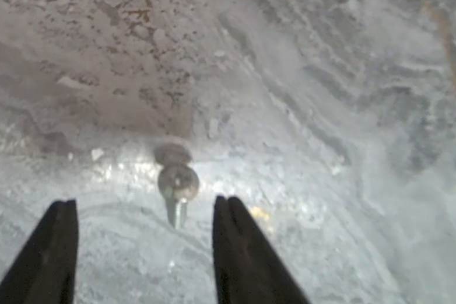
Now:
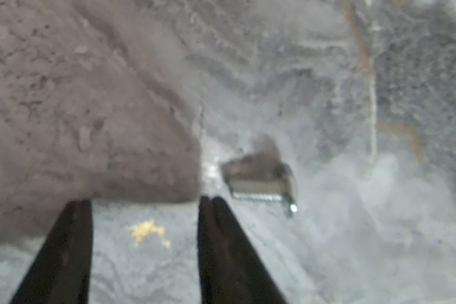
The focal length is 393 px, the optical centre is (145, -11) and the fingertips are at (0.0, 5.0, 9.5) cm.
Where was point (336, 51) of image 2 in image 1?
[432, 74]
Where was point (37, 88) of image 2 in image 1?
[181, 83]
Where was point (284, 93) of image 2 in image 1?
[384, 106]
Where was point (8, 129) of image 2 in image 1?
[154, 114]
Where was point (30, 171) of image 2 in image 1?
[166, 152]
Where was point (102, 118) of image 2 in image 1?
[229, 112]
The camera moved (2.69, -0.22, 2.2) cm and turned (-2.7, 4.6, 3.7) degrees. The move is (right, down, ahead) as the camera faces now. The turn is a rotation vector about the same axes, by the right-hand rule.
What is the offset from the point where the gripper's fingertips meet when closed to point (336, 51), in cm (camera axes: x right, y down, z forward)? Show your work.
In image 1: (432, 74)
Lens distortion: small
Corrected for the turn = (432, 74) rotated by (2.7, -4.6, -3.7) degrees = (388, 34)
Parallax in x = 388 - 336 = 52 px
Pixels from centre = 388 - 145 = 243 px
Depth = (focal length * move right - pixels from centre * move ahead) / parallax = (393 * 2.69 - 243 * 2.2) / 52 = (1057.17 - 534.6) / 52 = 522.57 / 52 = 10.0 cm
Right of the camera = (x - centre x) * depth / focal length = (336 - 145) * 10.0 / 393 = 4.9 cm
Down from the camera = (y - centre y) * depth / focal length = (51 - (-11)) * 10.0 / 393 = 1.6 cm
Offset = (right, down, depth) - fingertips = (4.9, 1.6, 10.0) - (0.0, 5.0, 9.5) = (4.9, -3.4, 0.5) cm
If I closed now, would that point be between the fingertips? no
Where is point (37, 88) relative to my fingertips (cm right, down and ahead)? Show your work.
In image 1: (181, 83)
Lens distortion: small
Corrected for the turn = (181, 83) rotated by (2.7, -4.6, -3.7) degrees = (154, 62)
Parallax in x = 154 - 37 = 117 px
Pixels from centre = 154 - 145 = 9 px
Depth = (focal length * move right - pixels from centre * move ahead) / parallax = (393 * 2.69 - 9 * 2.2) / 117 = (1057.17 - 19.8) / 117 = 1037.37 / 117 = 8.9 cm
Right of the camera = (x - centre x) * depth / focal length = (37 - 145) * 8.9 / 393 = -2.4 cm
Down from the camera = (y - centre y) * depth / focal length = (88 - (-11)) * 8.9 / 393 = 2.2 cm
Offset = (right, down, depth) - fingertips = (-2.4, 2.2, 8.9) - (0.0, 5.0, 9.5) = (-2.4, -2.8, -0.6) cm
If I closed now, would that point be between the fingertips? no
